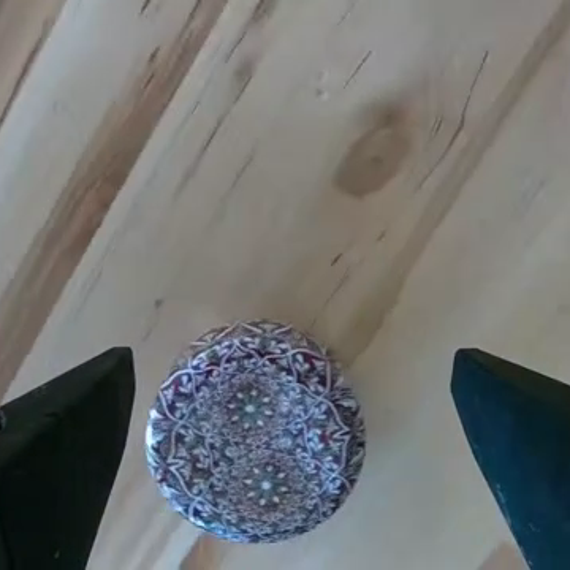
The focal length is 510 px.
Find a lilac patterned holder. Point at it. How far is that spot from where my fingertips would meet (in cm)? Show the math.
Where the fingertips would meet: at (292, 380), depth ≈ 11.0 cm
Lilac patterned holder: at (255, 431), depth ≈ 14.2 cm
Ahead = object depth - fingertip depth = 14.2 - 11.0 = 3.2 cm
Right of the fingertips ≈ -0.7 cm
Down from the fingertips ≈ 2.0 cm
Straight-line distance = √(ahead² + right² + down²) = √(3.2² + (-0.7)² + 2.0²) = 3.8 cm
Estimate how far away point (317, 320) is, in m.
0.176
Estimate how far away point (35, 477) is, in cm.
6.8
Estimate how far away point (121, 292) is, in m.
0.176
